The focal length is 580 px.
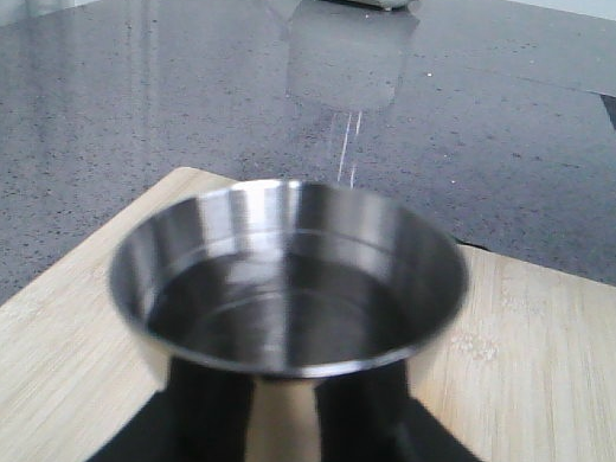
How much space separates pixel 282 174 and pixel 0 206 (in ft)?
0.587

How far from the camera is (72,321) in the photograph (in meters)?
0.235

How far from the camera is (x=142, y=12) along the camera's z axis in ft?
2.381

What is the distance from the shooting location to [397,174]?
17.21 inches

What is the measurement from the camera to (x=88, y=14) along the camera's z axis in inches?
26.80

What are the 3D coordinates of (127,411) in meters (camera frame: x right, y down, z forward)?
(-0.063, 0.063, 0.204)

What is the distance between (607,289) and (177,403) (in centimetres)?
29.9

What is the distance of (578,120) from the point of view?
0.608 m

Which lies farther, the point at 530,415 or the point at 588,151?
the point at 588,151

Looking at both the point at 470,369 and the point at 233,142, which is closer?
the point at 470,369

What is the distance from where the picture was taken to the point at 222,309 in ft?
0.323

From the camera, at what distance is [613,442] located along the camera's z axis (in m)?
0.229

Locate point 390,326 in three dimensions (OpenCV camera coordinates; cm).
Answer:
(1.3, 1.6, 9.6)

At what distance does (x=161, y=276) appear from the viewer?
3.52 inches

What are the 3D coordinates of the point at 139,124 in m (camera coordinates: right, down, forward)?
(-0.130, -0.082, 0.445)

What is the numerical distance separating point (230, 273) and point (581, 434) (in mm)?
190

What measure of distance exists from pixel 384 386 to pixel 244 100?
484 mm

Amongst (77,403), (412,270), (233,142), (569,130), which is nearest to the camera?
(412,270)

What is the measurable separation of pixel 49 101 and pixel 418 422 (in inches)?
17.69

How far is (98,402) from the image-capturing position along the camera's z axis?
0.672ft

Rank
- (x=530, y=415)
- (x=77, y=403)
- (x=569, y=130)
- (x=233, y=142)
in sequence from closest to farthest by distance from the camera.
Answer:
1. (x=77, y=403)
2. (x=530, y=415)
3. (x=233, y=142)
4. (x=569, y=130)

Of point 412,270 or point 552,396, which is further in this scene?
point 552,396

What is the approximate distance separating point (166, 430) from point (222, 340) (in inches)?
0.78
